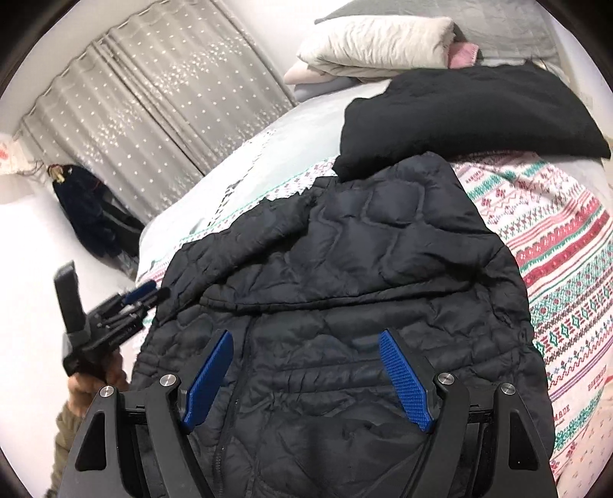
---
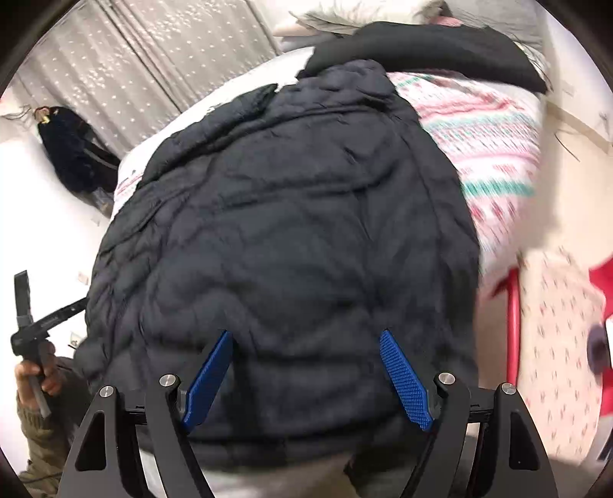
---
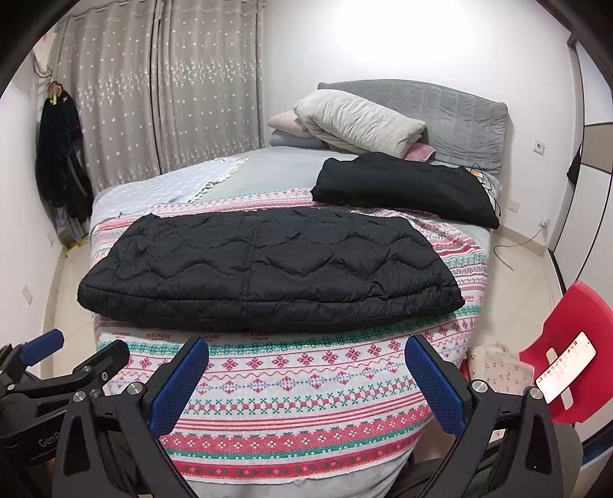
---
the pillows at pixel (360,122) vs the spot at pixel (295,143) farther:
the spot at pixel (295,143)
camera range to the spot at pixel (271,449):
6.2 inches
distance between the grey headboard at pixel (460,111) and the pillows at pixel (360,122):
31.6 inches
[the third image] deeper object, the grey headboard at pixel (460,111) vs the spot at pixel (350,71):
the spot at pixel (350,71)
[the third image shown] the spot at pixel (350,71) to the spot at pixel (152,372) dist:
96.6 inches
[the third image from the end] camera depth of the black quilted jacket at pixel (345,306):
8.8 inches
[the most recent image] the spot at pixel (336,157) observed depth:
53.2 inches
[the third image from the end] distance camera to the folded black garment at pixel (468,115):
9.5 inches
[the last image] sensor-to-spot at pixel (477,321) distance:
13.3 inches
